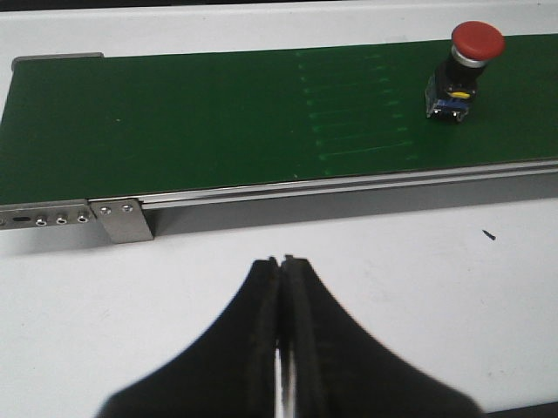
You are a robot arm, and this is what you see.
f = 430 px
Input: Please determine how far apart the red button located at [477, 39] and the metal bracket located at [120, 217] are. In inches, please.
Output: 11.6 inches
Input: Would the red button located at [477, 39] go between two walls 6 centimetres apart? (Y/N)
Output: Y
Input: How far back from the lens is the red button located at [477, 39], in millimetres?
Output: 307 millimetres
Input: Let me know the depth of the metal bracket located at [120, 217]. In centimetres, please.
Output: 33.1 centimetres
